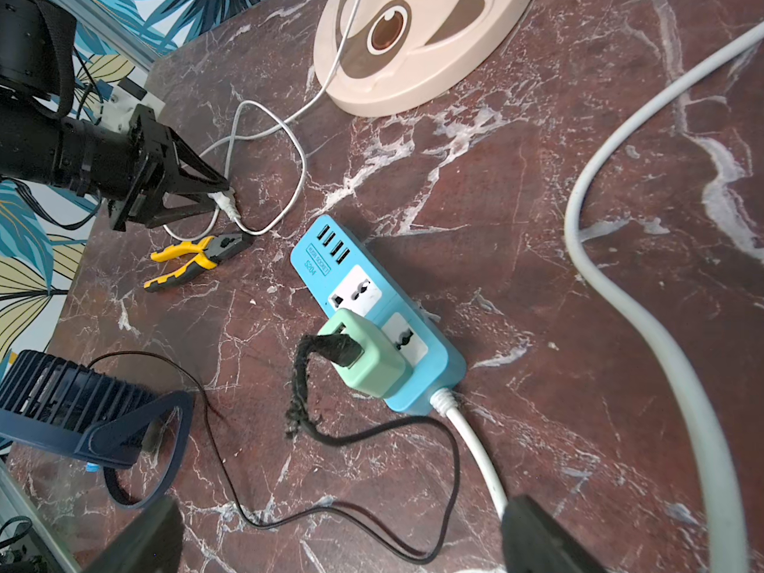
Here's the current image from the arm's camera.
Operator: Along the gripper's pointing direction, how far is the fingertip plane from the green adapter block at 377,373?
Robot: 10.7 cm
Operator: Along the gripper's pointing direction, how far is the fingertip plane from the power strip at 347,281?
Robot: 19.8 cm
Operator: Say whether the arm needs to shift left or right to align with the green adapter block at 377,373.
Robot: right
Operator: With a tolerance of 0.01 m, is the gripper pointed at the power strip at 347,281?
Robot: no
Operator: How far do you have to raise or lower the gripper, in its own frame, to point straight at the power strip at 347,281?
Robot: 3.4 cm down
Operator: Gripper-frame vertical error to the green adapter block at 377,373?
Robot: 4.3 cm down
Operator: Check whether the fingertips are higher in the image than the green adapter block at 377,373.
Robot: no
